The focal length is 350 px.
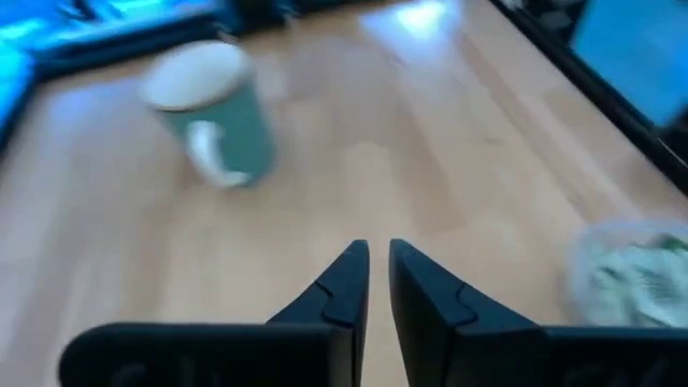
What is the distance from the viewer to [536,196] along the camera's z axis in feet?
1.025

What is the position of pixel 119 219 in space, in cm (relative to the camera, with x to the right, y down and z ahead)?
(-24.5, 2.4, 37.2)

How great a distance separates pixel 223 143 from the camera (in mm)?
307

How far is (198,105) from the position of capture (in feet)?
0.895

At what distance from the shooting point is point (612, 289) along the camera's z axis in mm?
244

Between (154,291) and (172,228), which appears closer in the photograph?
(154,291)

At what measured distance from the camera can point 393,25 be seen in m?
0.507

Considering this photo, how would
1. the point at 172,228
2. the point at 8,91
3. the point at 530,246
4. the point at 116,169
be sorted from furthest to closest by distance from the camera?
the point at 8,91
the point at 116,169
the point at 172,228
the point at 530,246

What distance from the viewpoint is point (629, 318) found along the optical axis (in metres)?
0.239

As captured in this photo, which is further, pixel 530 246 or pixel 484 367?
pixel 530 246

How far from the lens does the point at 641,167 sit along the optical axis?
31.4cm

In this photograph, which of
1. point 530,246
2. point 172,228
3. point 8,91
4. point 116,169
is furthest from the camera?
point 8,91

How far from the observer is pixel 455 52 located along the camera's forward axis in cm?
44.9

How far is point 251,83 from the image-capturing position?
313 mm

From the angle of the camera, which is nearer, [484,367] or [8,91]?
[484,367]

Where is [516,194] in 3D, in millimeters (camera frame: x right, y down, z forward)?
(155, -3, 317)

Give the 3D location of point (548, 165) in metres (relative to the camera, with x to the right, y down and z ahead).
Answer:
(0.193, -0.031, 0.330)

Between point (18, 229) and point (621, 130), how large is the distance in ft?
2.141

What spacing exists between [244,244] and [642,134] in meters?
0.395

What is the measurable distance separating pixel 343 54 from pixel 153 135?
27.5 cm

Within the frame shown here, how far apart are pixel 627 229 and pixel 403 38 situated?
35.5cm

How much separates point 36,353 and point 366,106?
398mm

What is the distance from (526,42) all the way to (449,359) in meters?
0.488
